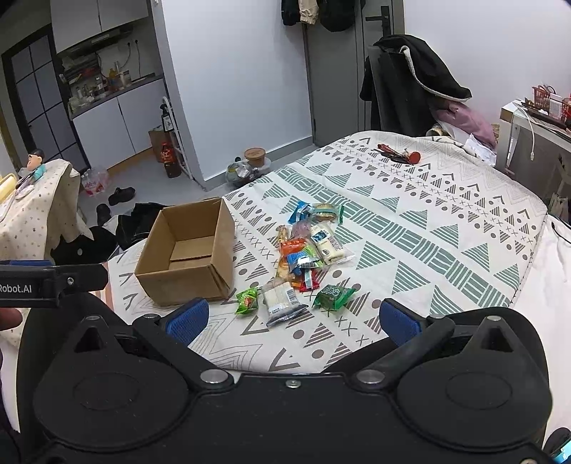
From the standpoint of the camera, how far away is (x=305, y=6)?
1.085 m

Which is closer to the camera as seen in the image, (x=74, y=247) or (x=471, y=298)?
(x=471, y=298)

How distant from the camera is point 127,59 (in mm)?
1980

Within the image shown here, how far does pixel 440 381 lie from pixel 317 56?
1.906 metres

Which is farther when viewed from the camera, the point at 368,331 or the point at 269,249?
the point at 269,249

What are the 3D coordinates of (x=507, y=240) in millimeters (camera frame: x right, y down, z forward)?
(470, 13, 443)

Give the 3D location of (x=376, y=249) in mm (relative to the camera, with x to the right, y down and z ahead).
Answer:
(159, 29, 490)

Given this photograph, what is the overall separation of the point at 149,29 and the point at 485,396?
10.957ft

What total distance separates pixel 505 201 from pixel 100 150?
2.879 metres

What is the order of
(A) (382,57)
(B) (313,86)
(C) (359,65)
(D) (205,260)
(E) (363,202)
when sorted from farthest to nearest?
1. (B) (313,86)
2. (C) (359,65)
3. (A) (382,57)
4. (E) (363,202)
5. (D) (205,260)

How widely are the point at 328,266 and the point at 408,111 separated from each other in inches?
26.79

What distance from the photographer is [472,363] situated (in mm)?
52

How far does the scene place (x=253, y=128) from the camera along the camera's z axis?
1.637 metres

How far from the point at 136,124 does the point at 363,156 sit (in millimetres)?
2308

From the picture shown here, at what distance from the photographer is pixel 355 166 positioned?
737 mm

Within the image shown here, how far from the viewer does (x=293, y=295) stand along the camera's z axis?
405 mm

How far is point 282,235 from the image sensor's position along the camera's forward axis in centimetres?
54.4

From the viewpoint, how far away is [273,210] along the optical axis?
63.8cm

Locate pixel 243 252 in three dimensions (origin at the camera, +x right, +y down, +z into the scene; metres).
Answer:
(-0.102, 0.037, 0.548)

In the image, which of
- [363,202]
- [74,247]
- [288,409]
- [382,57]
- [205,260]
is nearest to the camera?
[288,409]

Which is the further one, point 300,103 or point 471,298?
point 300,103

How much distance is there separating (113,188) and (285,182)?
194.9 cm

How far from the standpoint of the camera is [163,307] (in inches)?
17.90
